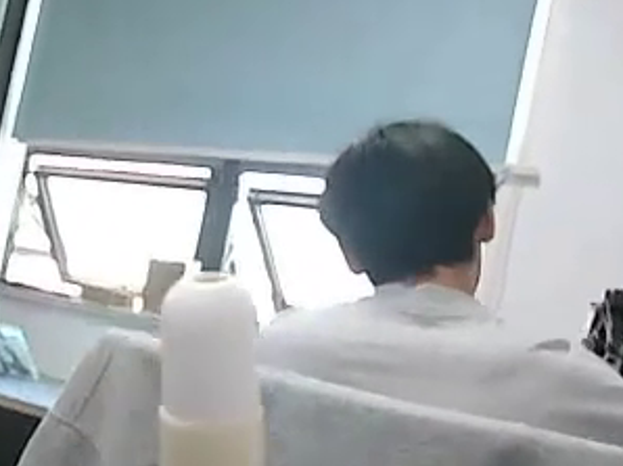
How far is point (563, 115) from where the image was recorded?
244.9 cm

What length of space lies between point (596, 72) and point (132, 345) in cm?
188.8

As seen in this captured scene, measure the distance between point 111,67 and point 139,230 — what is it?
66.6 centimetres

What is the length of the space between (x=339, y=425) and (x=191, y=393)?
1.914 ft

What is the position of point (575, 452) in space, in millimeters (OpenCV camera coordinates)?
(174, 145, 620)

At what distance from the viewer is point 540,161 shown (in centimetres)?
245.7

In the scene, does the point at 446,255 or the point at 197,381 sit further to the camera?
the point at 446,255

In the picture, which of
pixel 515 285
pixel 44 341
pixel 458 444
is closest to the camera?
pixel 458 444

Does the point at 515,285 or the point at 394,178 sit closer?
the point at 394,178

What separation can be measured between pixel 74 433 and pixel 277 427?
209mm

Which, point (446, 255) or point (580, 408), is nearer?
point (580, 408)

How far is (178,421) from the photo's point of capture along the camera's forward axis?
12.3 centimetres

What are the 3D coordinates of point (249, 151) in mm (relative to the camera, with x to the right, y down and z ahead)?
(-199, -260, 3074)

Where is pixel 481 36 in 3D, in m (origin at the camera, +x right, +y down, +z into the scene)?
(0.462, -0.530, 2.672)

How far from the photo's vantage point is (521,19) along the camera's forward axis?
2.612 m

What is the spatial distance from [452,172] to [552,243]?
148.5cm

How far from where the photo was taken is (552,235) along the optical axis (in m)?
2.400

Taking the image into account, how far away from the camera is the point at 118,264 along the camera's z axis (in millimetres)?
3270

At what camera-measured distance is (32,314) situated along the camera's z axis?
3359 mm

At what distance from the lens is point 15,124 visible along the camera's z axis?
374.3 centimetres

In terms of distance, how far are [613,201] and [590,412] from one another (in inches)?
65.63

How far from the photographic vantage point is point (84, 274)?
3.350 m

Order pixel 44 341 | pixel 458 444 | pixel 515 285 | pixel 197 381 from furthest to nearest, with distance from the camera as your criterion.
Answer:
pixel 44 341 > pixel 515 285 > pixel 458 444 > pixel 197 381
